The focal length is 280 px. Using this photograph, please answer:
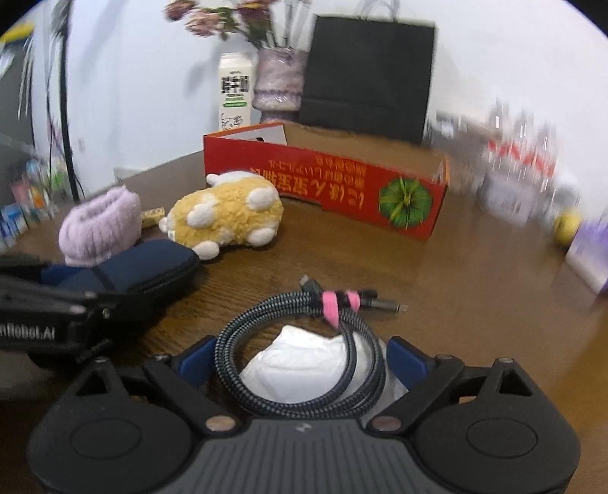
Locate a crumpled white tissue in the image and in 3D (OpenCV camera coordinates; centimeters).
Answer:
[304,365], at (0.0, 4.7, 14.2)

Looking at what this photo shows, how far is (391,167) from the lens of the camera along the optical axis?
47.0cm

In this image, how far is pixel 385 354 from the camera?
0.438 feet

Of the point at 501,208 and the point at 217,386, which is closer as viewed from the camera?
the point at 217,386

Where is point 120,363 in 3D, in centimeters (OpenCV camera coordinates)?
(-11.3, 5.4, 14.1)

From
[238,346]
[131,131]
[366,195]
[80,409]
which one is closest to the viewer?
[80,409]

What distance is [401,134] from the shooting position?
45.6 cm

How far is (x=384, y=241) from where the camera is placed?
0.936 feet

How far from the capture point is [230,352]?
0.128 m

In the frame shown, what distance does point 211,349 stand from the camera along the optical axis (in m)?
0.123

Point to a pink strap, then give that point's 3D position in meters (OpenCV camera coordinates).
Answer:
(334, 304), at (0.017, 0.017, 0.159)

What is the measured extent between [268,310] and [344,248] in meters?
0.129

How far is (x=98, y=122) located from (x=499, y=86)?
152.3 cm

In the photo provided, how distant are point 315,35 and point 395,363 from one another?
0.596 meters

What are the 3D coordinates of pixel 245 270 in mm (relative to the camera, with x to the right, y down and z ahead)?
(-48, -3, 226)

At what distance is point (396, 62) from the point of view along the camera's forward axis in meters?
0.386

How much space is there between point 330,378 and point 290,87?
22.30 inches

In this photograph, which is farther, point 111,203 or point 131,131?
point 131,131

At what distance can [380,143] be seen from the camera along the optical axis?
1.501ft
